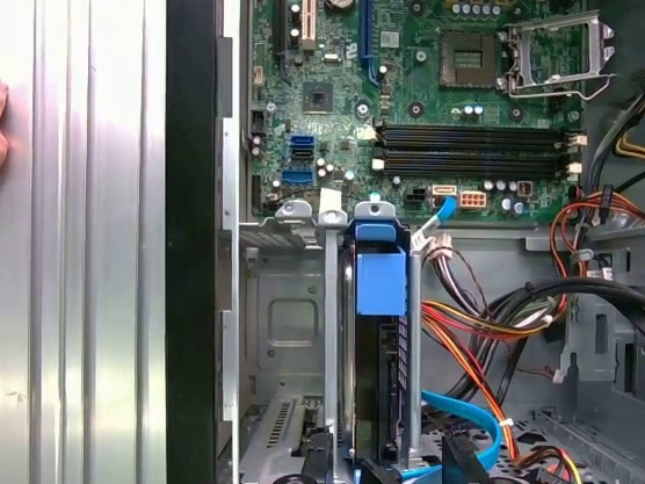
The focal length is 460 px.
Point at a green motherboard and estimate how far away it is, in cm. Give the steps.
Position in the image: (392, 72)
Opposite edges: (252, 111), (580, 111)
Apparent size = 580 − 252 = 328 px
Physical size ≈ 24.1 cm
Depth = focal length × physical size / apparent size = 460 × 24.1 / 328 = 33.8 cm
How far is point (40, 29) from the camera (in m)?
0.339
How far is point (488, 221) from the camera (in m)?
0.339
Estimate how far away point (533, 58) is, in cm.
33.5
